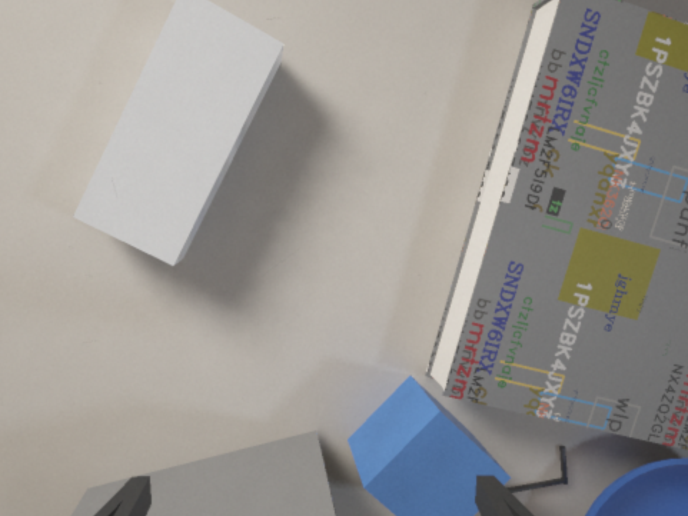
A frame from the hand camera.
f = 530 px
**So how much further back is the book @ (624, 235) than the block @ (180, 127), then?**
around 3.1 cm

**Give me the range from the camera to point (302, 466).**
around 21.3 cm

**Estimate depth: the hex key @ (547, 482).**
around 26.2 cm

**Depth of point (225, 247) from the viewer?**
around 22.9 cm

